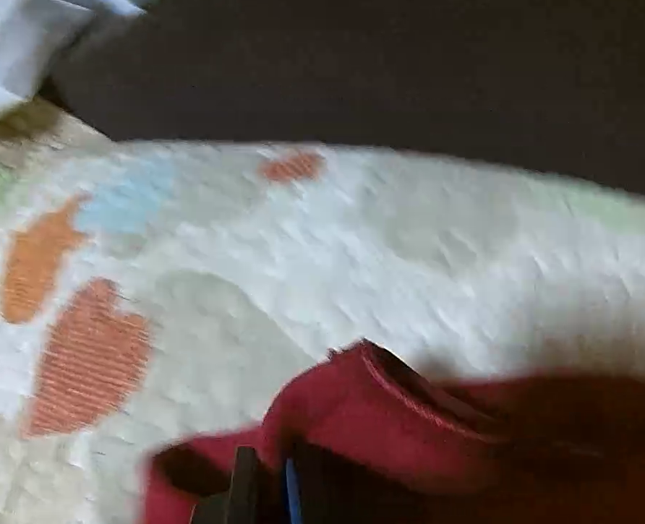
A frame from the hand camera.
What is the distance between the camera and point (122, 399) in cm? 18 cm.
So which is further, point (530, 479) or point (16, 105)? Point (16, 105) is farther.
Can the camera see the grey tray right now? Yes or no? No
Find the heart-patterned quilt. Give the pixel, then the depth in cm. (257, 267), 21 cm
